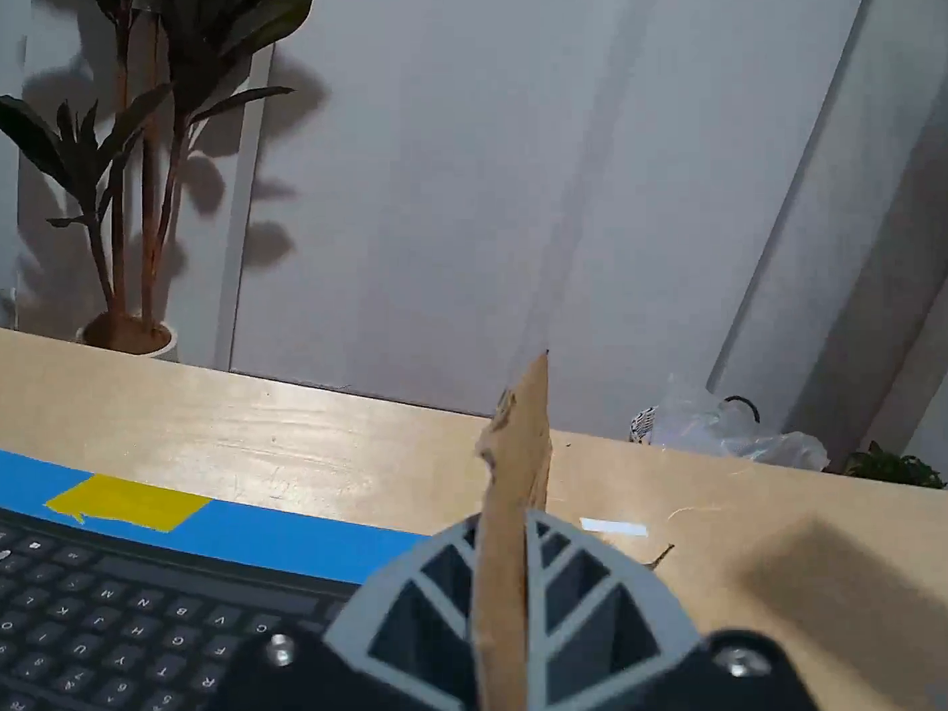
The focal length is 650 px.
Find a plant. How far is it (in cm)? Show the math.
Position in the image: (875, 458)
Opposite edges: (849, 457), (933, 469)
Apparent size = sqrt((933 - 849)**2 + (469 - 457)**2) = 85 px
Real size ~ 25.3 cm
Depth = focal length * real size / apparent size = 650 * 25.3 / 85 = 193.5 cm
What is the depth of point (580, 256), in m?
1.61
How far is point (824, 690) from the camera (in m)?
0.32
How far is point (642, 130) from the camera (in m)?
1.50
